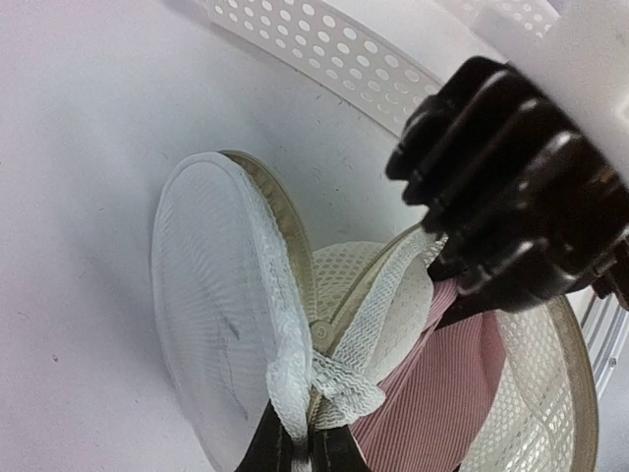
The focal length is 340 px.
Compare the spot at [169, 31] with the spot at [405, 252]: which one is closer to the camera? Answer: The spot at [405, 252].
Would you say the spot at [413, 86] is behind the spot at [370, 237], depth-wise, from the camera's view? Answer: No.
Estimate the distance from the camera to the spot at [125, 257]. Answer: About 0.197 m.
What's the depth to the spot at [399, 288]? Answer: About 0.103 m.
Depth estimate for the spot at [118, 357], please. Answer: About 0.185 m.
